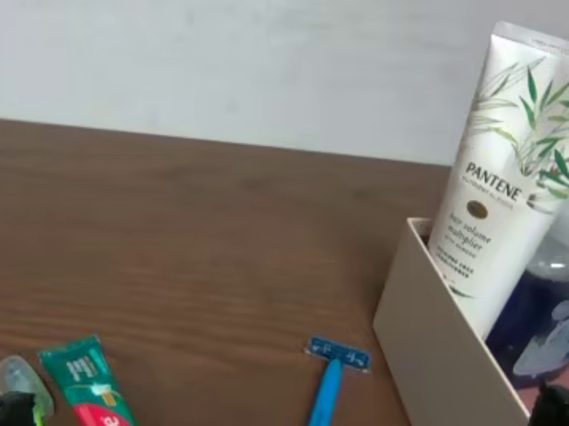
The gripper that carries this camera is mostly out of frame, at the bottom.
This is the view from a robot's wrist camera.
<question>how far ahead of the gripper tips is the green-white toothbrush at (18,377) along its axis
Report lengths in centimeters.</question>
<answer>Around 13 centimeters forward.</answer>
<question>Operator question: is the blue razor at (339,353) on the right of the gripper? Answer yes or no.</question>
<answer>yes</answer>
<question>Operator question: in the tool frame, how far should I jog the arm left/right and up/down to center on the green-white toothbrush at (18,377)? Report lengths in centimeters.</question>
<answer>Go 13 centimeters left and 11 centimeters down.</answer>
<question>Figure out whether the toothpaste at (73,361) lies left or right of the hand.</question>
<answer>Confirmed: left.</answer>
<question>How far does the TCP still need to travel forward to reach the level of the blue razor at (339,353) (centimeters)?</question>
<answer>The blue razor at (339,353): 19 centimeters.</answer>
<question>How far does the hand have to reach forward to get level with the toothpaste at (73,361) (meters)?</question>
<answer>Roughly 0.16 meters ahead of the tips.</answer>
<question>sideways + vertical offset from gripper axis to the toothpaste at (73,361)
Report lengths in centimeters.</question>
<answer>You'd move 11 centimeters left and 12 centimeters down.</answer>
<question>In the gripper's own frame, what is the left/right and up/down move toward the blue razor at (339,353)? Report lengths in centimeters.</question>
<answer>The gripper should go 4 centimeters right and 14 centimeters down.</answer>
